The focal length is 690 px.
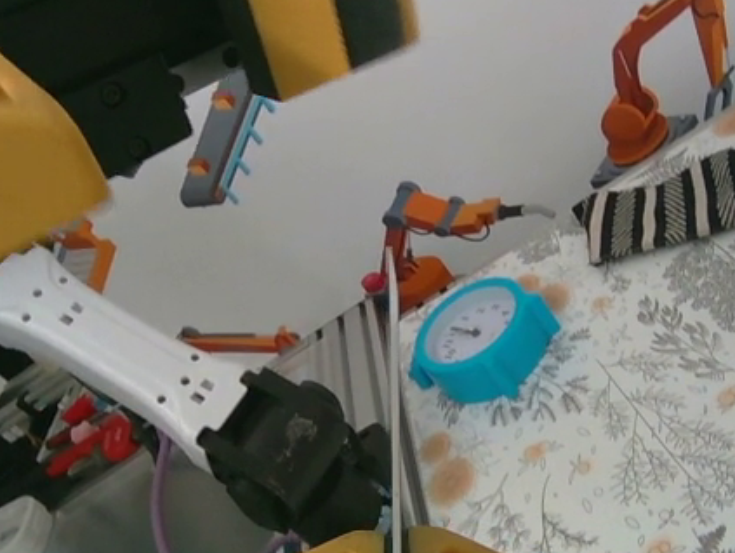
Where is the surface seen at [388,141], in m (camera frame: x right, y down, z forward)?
(0.021, -0.134, 0.692)

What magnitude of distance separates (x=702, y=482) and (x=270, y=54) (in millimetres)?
340

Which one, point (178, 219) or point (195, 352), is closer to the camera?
point (195, 352)

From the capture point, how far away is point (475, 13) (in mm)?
645

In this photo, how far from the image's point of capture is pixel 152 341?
0.446 metres

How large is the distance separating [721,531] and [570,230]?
339mm

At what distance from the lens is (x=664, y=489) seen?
38.8cm

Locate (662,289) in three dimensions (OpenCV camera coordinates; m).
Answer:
(0.224, 0.010, 0.510)

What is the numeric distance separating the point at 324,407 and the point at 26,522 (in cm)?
53.2

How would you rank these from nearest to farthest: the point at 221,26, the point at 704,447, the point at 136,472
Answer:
the point at 221,26, the point at 704,447, the point at 136,472

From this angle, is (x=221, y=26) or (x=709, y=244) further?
(x=709, y=244)

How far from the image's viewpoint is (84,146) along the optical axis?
0.106 meters

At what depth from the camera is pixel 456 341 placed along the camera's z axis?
552 mm

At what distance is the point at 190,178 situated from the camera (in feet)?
2.233

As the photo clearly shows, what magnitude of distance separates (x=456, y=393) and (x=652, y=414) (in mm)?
162

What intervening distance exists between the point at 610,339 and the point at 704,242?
0.109m

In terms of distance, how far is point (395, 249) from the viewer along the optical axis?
75.1cm

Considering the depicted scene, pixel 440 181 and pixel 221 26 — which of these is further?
pixel 440 181

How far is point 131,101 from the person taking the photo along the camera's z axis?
0.183 metres

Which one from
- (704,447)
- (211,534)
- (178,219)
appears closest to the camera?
(704,447)

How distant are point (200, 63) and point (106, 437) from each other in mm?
742

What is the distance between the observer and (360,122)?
0.681 meters

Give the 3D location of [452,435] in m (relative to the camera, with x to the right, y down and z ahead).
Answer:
(0.067, 0.125, 0.531)
